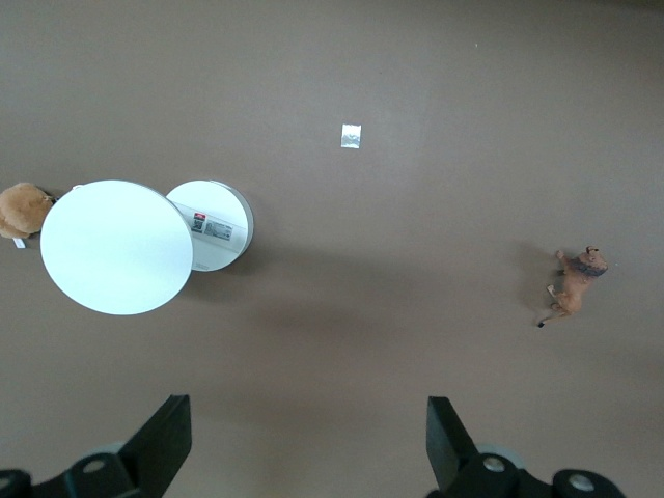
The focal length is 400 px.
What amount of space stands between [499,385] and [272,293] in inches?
14.21

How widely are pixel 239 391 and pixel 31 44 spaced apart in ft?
1.744

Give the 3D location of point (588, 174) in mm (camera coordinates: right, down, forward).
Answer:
(342, -106, 538)

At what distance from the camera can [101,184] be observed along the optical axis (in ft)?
1.042

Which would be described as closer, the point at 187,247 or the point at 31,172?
the point at 187,247

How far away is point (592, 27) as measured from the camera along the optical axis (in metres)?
0.504

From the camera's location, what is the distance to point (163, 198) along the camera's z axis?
32.8 centimetres

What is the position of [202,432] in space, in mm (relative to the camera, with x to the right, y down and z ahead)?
(-199, 269, 601)

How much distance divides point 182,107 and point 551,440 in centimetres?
71.7

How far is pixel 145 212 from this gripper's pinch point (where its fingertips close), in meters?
0.239

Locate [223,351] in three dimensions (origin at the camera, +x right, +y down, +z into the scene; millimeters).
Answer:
(-161, 141, 578)

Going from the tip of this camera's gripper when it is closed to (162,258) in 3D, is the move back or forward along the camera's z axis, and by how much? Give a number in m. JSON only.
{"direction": "forward", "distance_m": 0.175}

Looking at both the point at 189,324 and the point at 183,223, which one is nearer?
the point at 183,223

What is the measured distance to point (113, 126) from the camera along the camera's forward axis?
0.521 m

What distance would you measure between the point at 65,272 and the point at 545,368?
612 mm

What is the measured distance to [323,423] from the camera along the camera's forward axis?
60.1cm

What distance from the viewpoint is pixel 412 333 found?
22.69 inches

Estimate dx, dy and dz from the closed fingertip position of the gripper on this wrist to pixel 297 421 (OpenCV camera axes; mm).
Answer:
(-46, 189, 435)

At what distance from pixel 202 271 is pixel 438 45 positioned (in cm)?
43.0

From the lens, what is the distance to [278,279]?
0.560 metres

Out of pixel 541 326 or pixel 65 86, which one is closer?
pixel 65 86

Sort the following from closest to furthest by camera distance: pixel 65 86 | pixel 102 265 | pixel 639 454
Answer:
pixel 102 265
pixel 65 86
pixel 639 454

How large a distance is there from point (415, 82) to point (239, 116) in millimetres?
232

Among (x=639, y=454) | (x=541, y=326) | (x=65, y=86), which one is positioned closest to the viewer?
(x=65, y=86)

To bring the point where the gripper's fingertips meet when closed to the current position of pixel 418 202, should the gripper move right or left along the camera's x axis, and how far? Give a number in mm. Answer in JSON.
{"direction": "right", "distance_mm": 123}

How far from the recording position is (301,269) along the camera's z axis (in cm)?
55.8

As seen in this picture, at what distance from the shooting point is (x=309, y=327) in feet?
1.880
